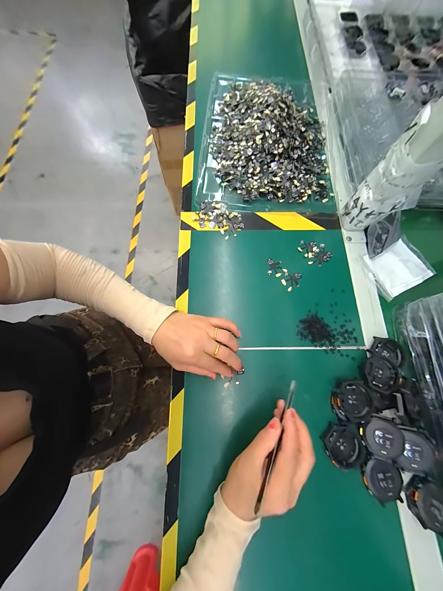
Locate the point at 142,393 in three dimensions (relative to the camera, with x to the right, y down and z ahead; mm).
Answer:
(-174, 216, 439)

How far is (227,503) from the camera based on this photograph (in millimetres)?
219

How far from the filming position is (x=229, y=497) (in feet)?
0.722

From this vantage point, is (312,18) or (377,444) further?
(312,18)

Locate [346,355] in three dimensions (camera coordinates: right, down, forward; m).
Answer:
(0.195, 0.093, 0.310)

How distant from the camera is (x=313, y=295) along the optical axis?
33.4 cm

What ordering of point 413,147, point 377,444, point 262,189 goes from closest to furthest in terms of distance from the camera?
point 413,147 → point 377,444 → point 262,189

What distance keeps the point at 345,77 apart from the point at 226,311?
0.577 meters

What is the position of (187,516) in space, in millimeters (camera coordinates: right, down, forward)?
(-42, 275, 247)

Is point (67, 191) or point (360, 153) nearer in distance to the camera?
point (360, 153)

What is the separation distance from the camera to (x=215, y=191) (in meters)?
0.378

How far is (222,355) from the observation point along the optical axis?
10.26 inches

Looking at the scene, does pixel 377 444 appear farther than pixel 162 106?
No

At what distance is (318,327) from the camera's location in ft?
1.025

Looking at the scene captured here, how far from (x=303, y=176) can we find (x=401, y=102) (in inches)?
11.39

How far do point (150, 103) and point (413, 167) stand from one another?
889 mm

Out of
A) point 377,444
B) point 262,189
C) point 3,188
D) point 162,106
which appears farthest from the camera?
point 3,188

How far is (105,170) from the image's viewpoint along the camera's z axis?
1483 millimetres

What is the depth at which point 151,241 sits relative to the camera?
1.268 metres

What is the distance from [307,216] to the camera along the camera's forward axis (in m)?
0.380

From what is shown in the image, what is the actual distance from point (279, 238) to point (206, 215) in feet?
0.461

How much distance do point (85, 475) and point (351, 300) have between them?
4.227 feet

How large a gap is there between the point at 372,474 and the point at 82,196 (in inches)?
68.63
